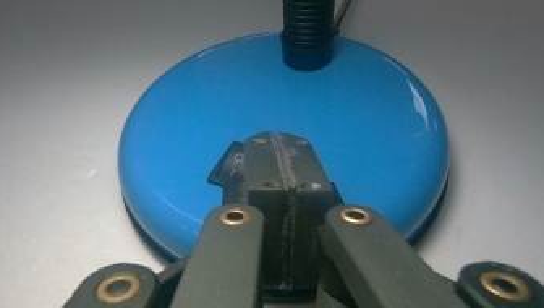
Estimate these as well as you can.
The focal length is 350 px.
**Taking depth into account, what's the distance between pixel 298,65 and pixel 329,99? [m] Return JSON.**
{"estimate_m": 0.024}

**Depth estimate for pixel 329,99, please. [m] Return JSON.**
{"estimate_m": 0.149}

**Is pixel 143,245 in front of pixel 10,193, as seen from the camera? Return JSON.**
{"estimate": true}

